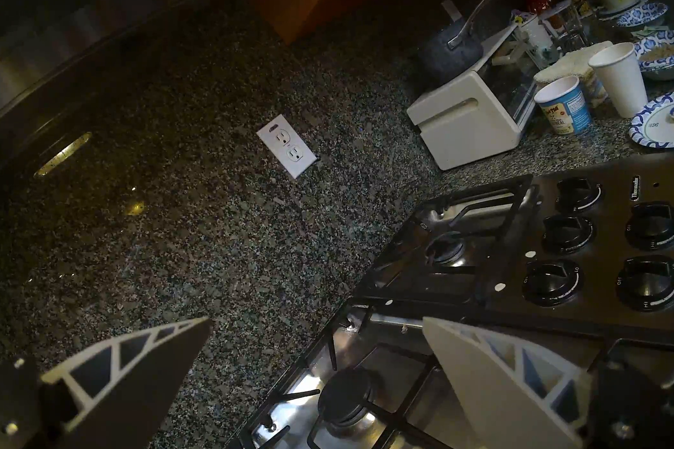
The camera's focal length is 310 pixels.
| the white wall outlet at (277, 134) real-world length (cm) | 11 |
| camera-to-white wall outlet at (277, 134) distance (cm) | 59 |
